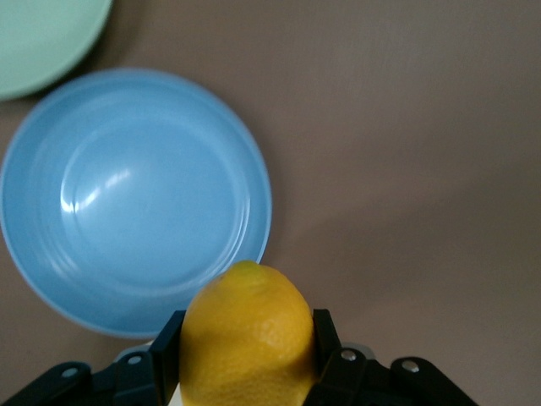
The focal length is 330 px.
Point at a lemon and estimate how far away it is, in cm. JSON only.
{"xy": [248, 353], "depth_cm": 11.7}
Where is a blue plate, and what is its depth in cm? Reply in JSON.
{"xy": [136, 189], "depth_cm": 24.5}
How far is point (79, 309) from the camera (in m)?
0.232
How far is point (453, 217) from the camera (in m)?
0.274
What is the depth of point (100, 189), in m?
0.243
